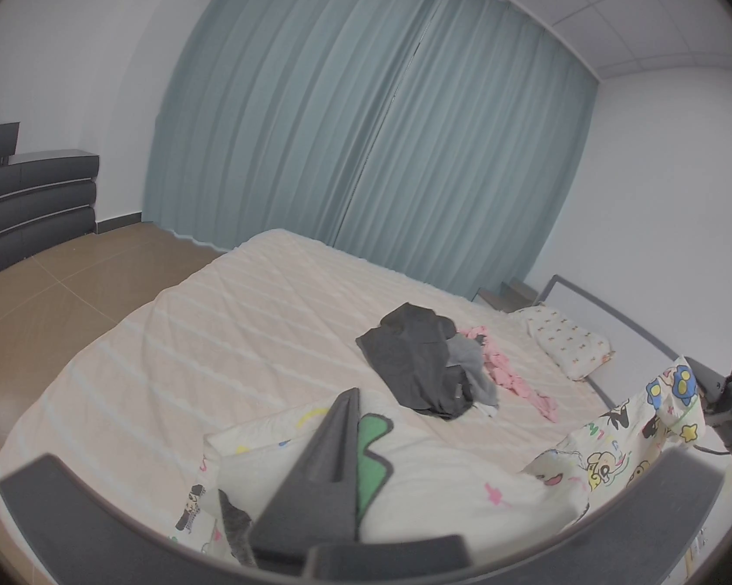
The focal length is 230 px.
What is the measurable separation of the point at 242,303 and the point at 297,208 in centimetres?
109.3

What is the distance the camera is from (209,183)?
130.3 cm

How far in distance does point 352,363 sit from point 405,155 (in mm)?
1364

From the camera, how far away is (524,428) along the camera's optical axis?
19.35 inches

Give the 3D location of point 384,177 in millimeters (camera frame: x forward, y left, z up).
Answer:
(1372, -125, 752)

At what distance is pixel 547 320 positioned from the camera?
49.23 inches

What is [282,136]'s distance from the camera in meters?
1.212

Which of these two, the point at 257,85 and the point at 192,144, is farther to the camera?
the point at 192,144

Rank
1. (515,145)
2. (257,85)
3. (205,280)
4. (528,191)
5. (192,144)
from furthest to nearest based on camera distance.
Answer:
(528,191), (515,145), (192,144), (257,85), (205,280)

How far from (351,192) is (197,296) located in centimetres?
119.5

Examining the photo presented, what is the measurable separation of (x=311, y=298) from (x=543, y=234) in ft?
6.605

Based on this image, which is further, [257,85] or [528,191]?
[528,191]

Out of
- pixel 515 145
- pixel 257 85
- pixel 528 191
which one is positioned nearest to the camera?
pixel 257 85

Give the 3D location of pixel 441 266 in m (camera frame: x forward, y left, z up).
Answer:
(1.682, -0.581, 0.198)

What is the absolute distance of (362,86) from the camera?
1.094 meters

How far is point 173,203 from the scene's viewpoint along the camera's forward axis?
4.362ft

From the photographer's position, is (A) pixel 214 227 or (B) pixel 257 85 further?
(A) pixel 214 227

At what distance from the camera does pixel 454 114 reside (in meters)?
1.194

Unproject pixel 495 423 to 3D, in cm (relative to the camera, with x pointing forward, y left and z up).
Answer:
(48.5, -32.9, -33.6)

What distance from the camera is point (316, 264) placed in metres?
0.920

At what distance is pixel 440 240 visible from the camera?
5.230 ft

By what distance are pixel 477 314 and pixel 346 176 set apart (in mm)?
1182

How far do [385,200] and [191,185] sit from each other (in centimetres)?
144.4
